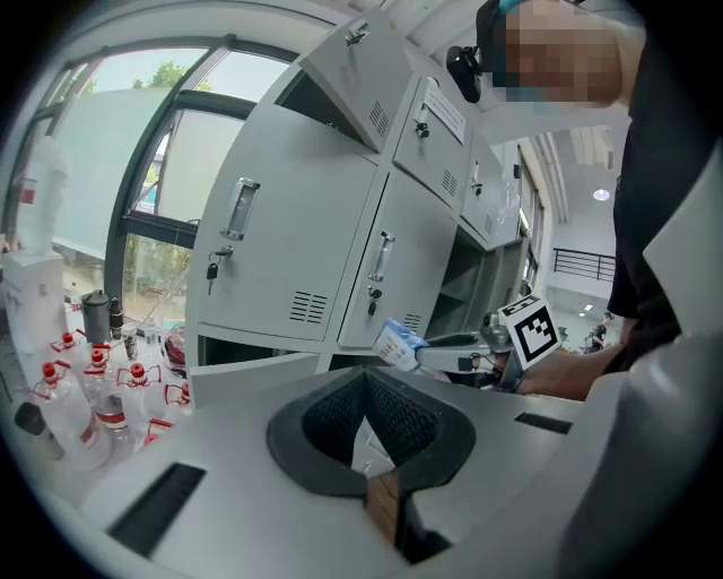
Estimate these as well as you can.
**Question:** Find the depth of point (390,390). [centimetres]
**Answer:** Somewhere near 7.8 centimetres.

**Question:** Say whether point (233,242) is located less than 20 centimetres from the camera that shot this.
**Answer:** No

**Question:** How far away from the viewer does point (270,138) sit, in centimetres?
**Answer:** It's about 23.9 centimetres away.

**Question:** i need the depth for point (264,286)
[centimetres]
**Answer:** Its depth is about 29.6 centimetres.

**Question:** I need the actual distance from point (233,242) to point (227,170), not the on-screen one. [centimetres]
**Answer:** Estimated: 13.4 centimetres.

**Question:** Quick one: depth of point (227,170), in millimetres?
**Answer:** I'd estimate 220 millimetres.

